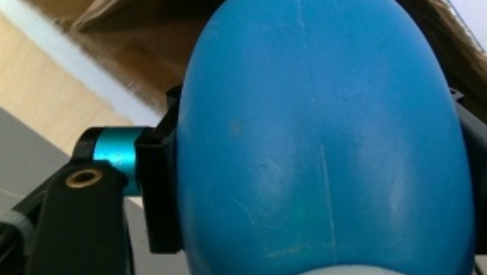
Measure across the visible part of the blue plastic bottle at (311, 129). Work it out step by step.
Real size ~ 6.1 cm
Edges: (179, 129), (458, 129)
Size in pixels = 458 - 179 = 279 px
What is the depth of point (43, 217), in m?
0.06
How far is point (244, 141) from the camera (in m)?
0.07
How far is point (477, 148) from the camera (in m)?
0.09
